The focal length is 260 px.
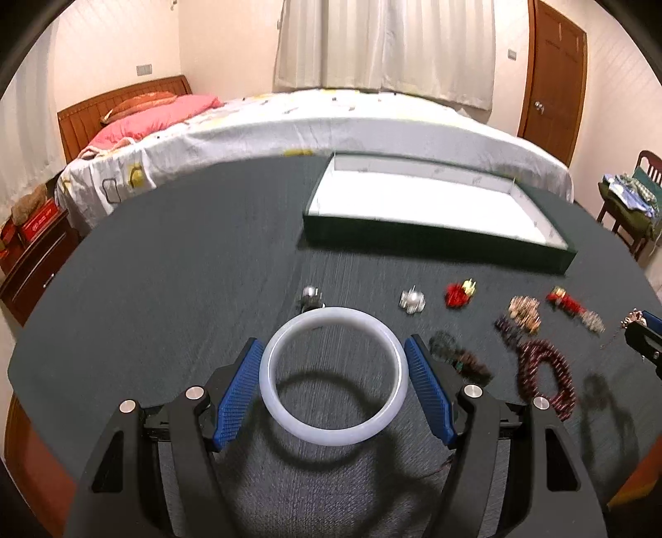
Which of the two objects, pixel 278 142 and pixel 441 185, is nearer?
pixel 441 185

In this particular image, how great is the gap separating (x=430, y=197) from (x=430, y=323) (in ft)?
0.724

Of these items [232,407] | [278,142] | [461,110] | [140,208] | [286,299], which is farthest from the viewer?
[461,110]

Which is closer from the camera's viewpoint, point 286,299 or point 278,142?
point 286,299

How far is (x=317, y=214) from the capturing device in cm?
22.8

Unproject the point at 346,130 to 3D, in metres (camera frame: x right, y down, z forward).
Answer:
(0.030, -0.344, 0.523)

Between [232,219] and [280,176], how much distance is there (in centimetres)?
15.5

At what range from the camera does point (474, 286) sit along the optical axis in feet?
0.688

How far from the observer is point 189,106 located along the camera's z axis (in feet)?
3.266

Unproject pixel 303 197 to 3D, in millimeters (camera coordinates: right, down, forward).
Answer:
(-43, -111, 339)

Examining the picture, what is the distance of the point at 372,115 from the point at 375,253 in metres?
0.456

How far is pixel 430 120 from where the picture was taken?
0.504 m

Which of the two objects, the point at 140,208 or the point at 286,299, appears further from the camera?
the point at 140,208

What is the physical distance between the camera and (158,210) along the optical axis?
341 millimetres

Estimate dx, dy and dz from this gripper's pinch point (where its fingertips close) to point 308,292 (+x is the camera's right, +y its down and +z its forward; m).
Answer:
(-0.019, -0.023, 0.060)

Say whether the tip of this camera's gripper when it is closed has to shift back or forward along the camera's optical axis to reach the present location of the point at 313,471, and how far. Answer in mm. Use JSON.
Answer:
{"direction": "back", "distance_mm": 20}

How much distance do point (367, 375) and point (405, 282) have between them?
0.310 feet

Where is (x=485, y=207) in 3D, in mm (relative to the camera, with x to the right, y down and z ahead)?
(226, -105, 321)

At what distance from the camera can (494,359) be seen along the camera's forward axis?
0.512 feet

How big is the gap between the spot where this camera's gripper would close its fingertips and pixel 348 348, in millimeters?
44

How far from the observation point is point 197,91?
58.64 inches

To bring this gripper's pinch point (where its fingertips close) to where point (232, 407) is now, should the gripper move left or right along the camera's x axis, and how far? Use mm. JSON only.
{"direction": "left", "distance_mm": 34}

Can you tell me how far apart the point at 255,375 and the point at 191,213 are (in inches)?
12.33

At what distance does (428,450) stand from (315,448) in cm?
6.7

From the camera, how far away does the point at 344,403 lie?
0.142m

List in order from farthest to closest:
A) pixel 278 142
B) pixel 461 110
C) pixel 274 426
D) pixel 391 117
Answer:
pixel 461 110, pixel 278 142, pixel 391 117, pixel 274 426

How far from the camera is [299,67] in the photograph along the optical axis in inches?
53.55
